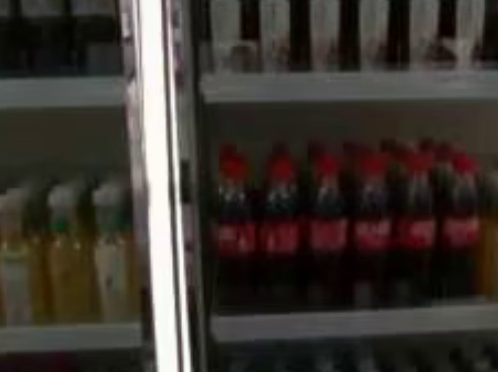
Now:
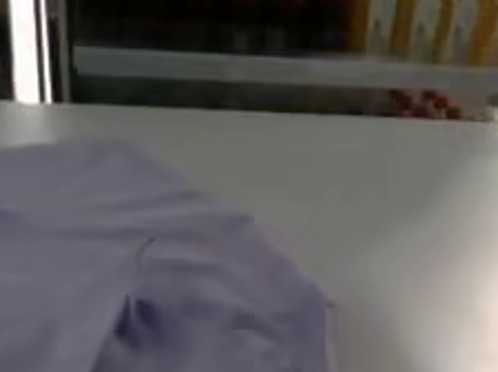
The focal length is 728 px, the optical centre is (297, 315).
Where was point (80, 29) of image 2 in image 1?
[216, 301]
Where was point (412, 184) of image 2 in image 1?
out of view
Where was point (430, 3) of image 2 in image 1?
out of view
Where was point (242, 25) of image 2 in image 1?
[371, 281]
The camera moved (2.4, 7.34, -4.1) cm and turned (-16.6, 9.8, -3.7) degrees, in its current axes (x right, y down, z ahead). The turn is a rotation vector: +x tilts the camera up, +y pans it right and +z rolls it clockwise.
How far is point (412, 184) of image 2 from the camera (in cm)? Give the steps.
Same point in image 1: out of view, so can't triangulate
Depth by eye ≈ 54.6 cm
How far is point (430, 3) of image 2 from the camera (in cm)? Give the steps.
Same point in image 1: out of view, so can't triangulate
Depth by eye ≈ 116.7 cm
